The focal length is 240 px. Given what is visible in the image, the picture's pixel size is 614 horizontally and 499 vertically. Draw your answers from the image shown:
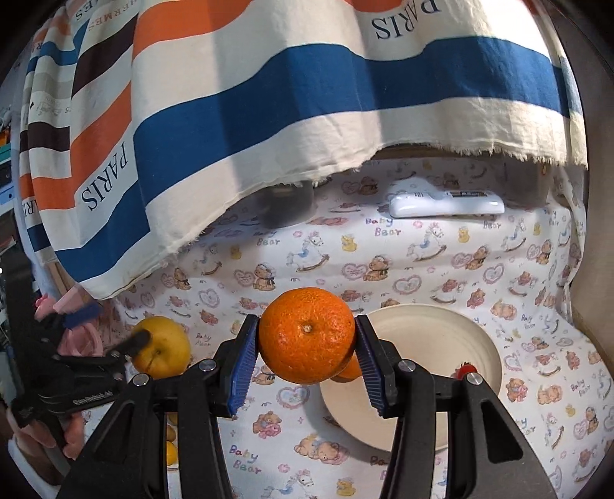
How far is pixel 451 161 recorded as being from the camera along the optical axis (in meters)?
0.303

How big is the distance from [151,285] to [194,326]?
3.87 inches

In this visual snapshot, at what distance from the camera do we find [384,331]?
26.9 centimetres

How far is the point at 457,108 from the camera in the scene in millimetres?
151

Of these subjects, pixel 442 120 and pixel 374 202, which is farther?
pixel 374 202

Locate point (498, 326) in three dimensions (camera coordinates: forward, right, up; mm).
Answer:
(231, 260, -92)

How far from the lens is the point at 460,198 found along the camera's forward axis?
0.209m

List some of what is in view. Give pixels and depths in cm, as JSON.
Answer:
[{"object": "orange", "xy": [306, 335], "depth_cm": 10.1}, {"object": "plate", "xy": [486, 342], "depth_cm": 19.6}]

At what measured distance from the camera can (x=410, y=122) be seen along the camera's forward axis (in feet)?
0.749

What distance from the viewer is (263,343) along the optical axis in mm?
105

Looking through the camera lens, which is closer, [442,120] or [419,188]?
[442,120]

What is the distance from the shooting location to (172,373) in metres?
0.237

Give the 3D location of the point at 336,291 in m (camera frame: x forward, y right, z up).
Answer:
(0.278, 0.035, -0.039)

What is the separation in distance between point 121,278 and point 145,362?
0.424 feet

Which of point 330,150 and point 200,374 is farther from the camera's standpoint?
point 330,150

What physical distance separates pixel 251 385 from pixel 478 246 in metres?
0.311

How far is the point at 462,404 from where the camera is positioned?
55 mm

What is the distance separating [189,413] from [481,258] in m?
0.309
